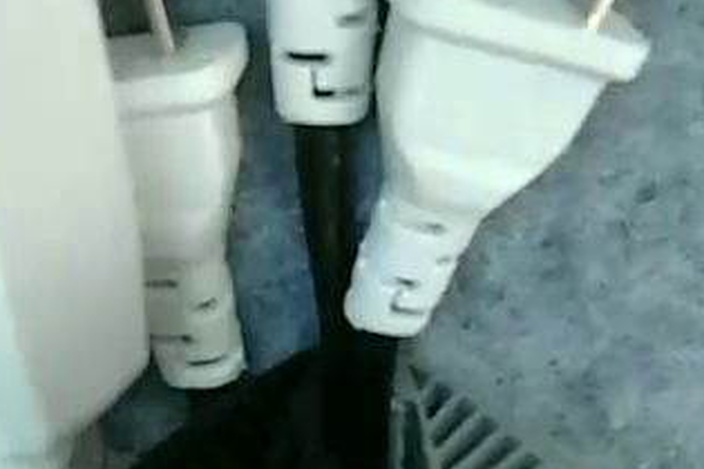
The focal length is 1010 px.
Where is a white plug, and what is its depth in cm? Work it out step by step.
Pixel: (497, 59)
Opposite edges: (380, 59), (607, 84)
Span in pixels = sqrt((607 - 380)^2 + (84 - 59)^2) = 228 px
Real span: about 2.3 cm
Distance from the camera = focal length * real span / span in pixels = 1010 * 2.3 / 228 = 10.2 cm
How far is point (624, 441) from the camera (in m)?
0.13
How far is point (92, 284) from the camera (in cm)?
9.3
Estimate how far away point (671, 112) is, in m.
0.11
